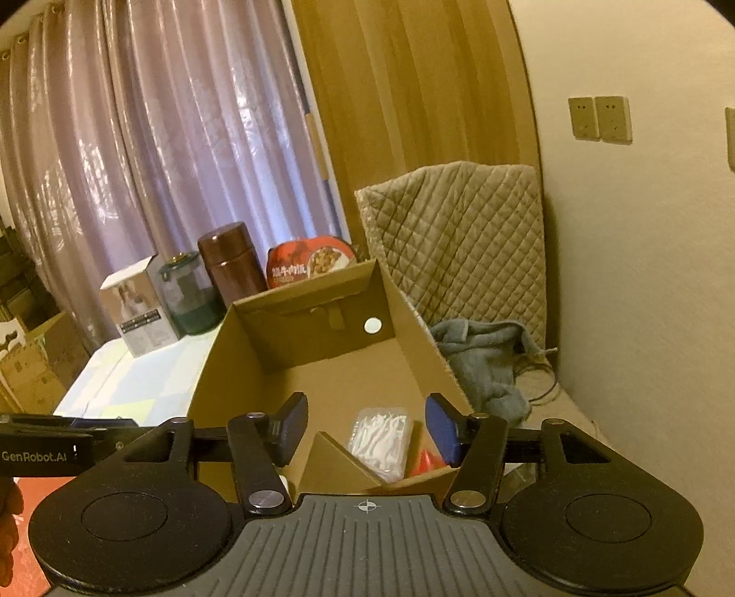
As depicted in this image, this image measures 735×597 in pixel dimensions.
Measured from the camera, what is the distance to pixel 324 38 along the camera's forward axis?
52.9 cm

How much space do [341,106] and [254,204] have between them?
36.62 inches

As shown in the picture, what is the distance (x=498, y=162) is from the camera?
69.8cm

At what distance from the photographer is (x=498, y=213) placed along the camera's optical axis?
685 mm

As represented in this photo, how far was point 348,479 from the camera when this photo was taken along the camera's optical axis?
25.3cm

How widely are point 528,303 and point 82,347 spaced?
1.682 metres

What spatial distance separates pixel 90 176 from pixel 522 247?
1875 millimetres

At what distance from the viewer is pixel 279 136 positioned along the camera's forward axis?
133.5 centimetres

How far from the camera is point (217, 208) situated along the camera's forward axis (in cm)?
141.7

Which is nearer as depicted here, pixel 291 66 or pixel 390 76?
pixel 390 76

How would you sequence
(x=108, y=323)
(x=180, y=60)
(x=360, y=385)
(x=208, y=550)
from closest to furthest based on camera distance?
1. (x=208, y=550)
2. (x=360, y=385)
3. (x=180, y=60)
4. (x=108, y=323)

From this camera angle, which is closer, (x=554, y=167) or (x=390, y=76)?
(x=390, y=76)

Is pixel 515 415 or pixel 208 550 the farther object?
pixel 515 415

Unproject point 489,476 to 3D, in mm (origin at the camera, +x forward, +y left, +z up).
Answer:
(64, -27, -33)

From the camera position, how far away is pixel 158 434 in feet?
0.249

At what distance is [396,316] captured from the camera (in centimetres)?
44.0

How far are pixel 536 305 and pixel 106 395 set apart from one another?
3.272ft

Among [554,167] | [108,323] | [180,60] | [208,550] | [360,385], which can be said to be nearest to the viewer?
[208,550]

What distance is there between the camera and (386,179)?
691 mm

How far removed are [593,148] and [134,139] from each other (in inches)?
66.69

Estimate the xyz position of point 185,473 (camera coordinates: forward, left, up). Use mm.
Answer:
(61, 38, -33)

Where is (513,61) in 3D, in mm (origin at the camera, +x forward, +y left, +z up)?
(581, -349, 600)

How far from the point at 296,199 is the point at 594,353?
1.328 metres
